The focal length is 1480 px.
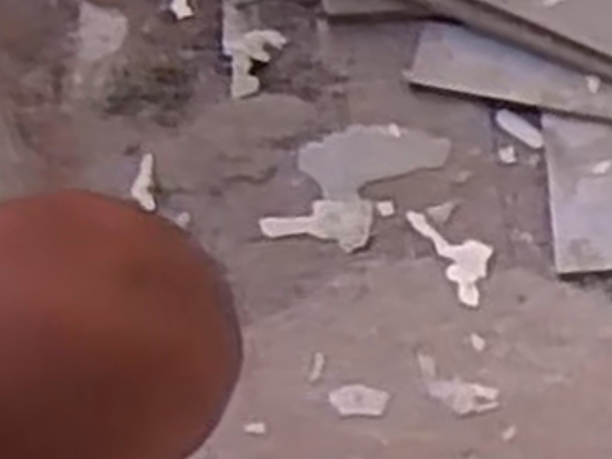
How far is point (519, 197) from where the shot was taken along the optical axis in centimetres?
101.0

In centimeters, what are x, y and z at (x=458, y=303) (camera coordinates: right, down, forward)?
(10.0, 4.9, 96.9)

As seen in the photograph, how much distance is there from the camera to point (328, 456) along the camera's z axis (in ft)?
2.971

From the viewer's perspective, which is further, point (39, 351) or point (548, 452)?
point (548, 452)

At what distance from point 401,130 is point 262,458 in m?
0.267

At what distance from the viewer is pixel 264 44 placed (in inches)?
43.28

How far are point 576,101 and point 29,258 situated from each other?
0.674 m

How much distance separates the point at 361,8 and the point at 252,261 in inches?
8.47

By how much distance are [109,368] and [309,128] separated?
65.2cm

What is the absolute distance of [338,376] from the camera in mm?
934

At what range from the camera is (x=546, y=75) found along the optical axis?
1.039 meters

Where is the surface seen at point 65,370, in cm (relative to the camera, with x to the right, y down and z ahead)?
(-6.5, 3.9, 41.6)

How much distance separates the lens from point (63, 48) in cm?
112.3

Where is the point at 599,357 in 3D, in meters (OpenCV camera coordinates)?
(0.188, 0.082, 0.938)

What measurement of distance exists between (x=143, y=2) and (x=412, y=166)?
0.260 metres

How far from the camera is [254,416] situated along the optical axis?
3.024 ft

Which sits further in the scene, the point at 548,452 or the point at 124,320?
the point at 548,452

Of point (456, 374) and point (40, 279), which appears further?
point (456, 374)

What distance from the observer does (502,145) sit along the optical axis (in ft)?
3.394

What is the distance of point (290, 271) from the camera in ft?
3.270

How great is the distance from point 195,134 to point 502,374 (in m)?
0.294
